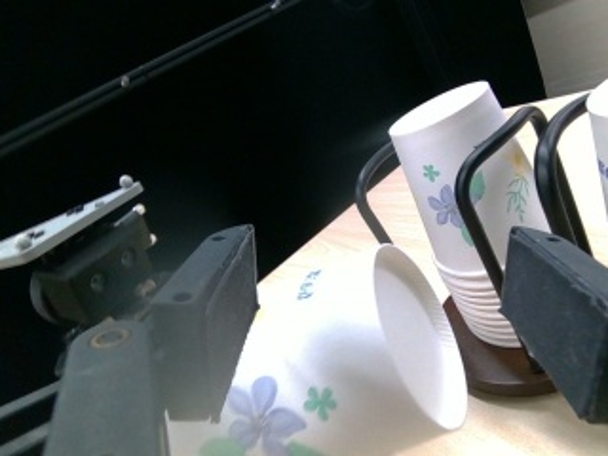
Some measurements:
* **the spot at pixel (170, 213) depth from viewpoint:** 117.1 cm
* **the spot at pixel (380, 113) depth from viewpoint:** 142.6 cm
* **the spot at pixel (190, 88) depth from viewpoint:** 116.7 cm
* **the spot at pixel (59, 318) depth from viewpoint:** 19.4 cm
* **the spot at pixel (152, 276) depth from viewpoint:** 22.7 cm
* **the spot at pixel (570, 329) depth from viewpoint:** 6.7 cm
